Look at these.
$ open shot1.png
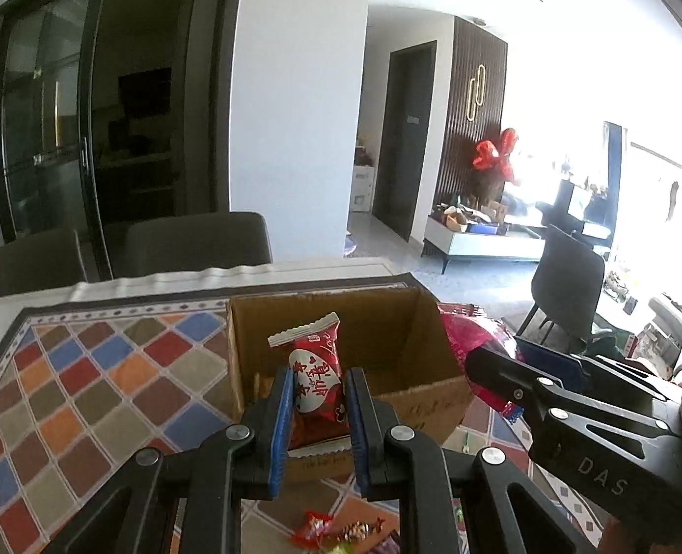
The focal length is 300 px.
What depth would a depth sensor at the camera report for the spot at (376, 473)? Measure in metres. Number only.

0.06

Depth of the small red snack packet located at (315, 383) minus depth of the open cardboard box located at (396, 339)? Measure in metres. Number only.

-0.27

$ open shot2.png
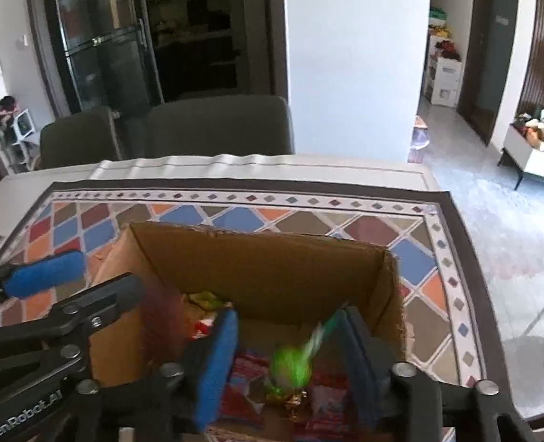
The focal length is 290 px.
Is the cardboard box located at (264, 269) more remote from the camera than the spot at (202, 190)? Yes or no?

no

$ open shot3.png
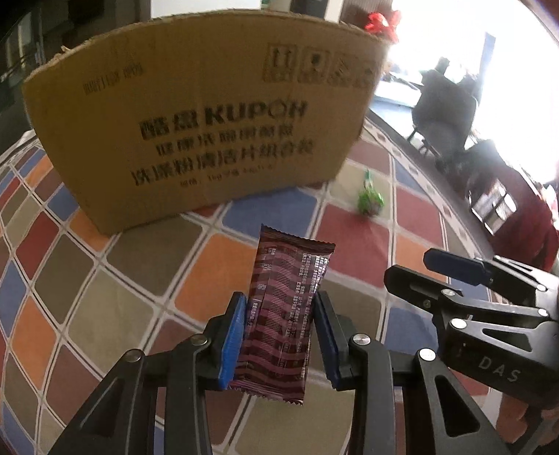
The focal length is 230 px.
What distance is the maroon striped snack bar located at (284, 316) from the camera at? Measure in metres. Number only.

0.11

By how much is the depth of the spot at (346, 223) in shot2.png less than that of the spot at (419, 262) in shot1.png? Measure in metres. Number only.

2.19

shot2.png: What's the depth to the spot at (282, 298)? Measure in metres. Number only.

0.28

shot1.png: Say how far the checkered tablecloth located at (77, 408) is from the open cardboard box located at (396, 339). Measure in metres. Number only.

0.47

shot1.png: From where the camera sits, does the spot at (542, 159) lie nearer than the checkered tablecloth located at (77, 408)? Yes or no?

no

